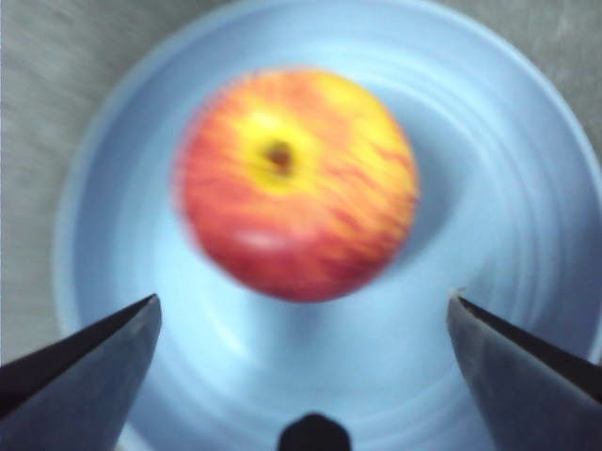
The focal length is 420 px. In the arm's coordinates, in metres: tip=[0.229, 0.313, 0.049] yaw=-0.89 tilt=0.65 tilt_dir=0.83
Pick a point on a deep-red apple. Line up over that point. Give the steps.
Deep-red apple: pixel (296, 183)
Where the gripper would land: (308, 305)
Offset right in the image ≈ 0.000 m
Offset up in the image ≈ 0.027 m
Image right, in the arm's axes = (cos(yaw), sin(yaw)) = (cos(-0.89), sin(-0.89)) = (0.629, -0.777)
Image up, in the arm's axes = (-sin(yaw), cos(yaw)) = (0.777, 0.629)
Move = offset right × image right + offset up × image up = 0.000 × (0.629, -0.777) + 0.027 × (0.777, 0.629) = (0.021, 0.017) m
Target = tip + move = (0.229, 0.313) + (0.021, 0.017) = (0.250, 0.330) m
Length of the move = √(0.021² + 0.017²) = 0.027 m
Already lined up (within 0.02 m)? 0.027 ≥ 0.02, so no
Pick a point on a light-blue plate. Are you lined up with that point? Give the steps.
Light-blue plate: pixel (499, 141)
Where the gripper would land: (308, 305)
Offset right in the image ≈ 0.073 m
Offset up in the image ≈ 0.067 m
Image right, in the arm's axes = (cos(yaw), sin(yaw)) = (cos(-0.89), sin(-0.89)) = (0.629, -0.777)
Image up, in the arm's axes = (-sin(yaw), cos(yaw)) = (0.777, 0.629)
Move = offset right × image right + offset up × image up = 0.073 × (0.629, -0.777) + 0.067 × (0.777, 0.629) = (0.098, -0.015) m
Target = tip + move = (0.229, 0.313) + (0.098, -0.015) = (0.327, 0.298) m
Length of the move = √(0.098² + (-0.015)²) = 0.099 m
Lined up (within 0.02 m)? 0.099 ≥ 0.02, so no
